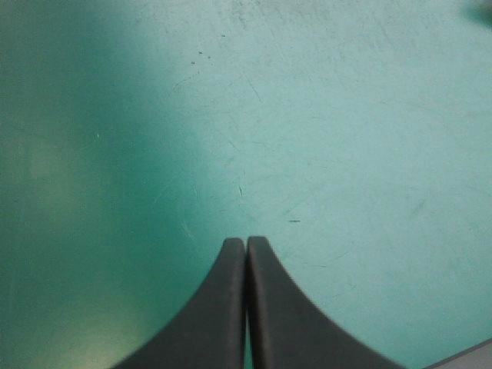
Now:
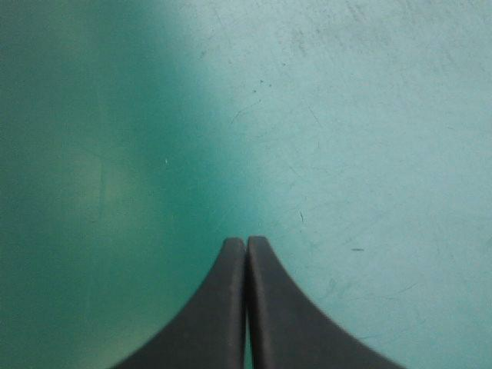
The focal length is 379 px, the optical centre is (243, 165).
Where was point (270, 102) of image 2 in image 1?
[210, 75]
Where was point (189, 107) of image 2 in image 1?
[123, 78]
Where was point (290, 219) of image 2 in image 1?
[228, 193]
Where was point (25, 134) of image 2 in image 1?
out of view
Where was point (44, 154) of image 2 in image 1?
out of view
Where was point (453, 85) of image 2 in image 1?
[386, 61]
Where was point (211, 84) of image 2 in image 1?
[147, 54]
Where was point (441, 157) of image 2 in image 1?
[374, 130]
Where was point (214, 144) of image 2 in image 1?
[151, 118]
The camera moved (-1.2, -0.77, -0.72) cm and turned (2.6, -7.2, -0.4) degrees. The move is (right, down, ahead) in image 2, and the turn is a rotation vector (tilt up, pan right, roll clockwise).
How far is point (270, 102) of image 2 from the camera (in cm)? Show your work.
In image 1: (210, 75)
Lens distortion: small
Corrected for the turn = (210, 75) rotated by (-2.6, 7.2, 0.4) degrees = (258, 93)
Disparity in x = 258 - 270 = -12 px
Pixels from centre = 258 - 243 = 15 px
Depth = (focal length * move right - pixels from centre * move ahead) / disparity = (379 * (-1.2) - 15 * (-0.72)) / (-12) = (-454.8 - (-10.8)) / (-12) = -444 / (-12) = 37.0 cm
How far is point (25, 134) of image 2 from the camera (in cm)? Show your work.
In image 1: out of view, so can't triangulate
Estimated depth: about 40.6 cm
